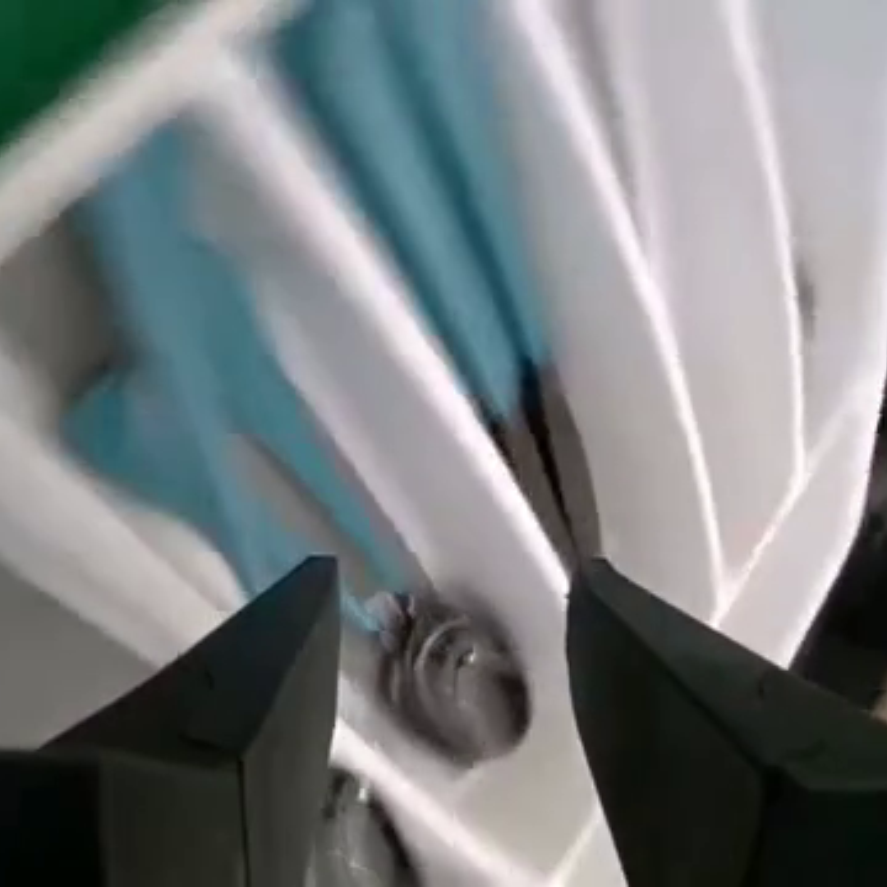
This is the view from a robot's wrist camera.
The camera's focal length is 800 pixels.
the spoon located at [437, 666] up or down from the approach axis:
down
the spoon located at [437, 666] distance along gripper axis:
6.9 centimetres
